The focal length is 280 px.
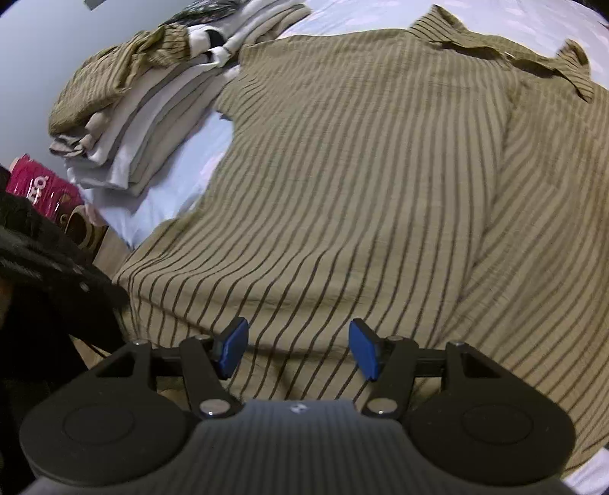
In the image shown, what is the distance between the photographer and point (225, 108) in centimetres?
36.1

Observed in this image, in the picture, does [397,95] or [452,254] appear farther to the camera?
[397,95]

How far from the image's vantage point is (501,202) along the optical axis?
0.572 ft

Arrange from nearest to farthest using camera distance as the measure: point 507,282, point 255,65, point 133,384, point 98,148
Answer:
point 133,384 < point 507,282 < point 98,148 < point 255,65

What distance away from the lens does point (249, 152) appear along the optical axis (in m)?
0.290

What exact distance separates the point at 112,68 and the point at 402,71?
358 millimetres

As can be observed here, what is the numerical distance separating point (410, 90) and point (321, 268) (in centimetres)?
21.1

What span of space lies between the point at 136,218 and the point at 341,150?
0.299 meters

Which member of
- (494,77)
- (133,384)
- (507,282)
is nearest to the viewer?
(133,384)

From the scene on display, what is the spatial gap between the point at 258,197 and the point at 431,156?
15.7cm

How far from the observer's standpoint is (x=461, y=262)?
16.4 cm

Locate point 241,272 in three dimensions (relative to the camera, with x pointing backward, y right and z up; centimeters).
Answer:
(-21.3, -4.3, -1.2)

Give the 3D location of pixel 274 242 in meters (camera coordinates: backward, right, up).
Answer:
(-0.225, -0.019, 0.011)

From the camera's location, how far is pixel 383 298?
0.173 m

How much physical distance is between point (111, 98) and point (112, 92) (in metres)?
0.012

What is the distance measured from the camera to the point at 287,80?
0.346 meters

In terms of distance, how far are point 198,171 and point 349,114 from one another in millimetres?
202

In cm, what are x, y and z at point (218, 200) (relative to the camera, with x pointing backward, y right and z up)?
(-27.3, -8.0, 5.5)

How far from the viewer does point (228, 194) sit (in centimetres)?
27.2

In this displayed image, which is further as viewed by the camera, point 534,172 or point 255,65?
point 255,65

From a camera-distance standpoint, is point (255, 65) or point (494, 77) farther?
point (255, 65)

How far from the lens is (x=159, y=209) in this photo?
0.340 meters

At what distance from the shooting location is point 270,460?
41 mm
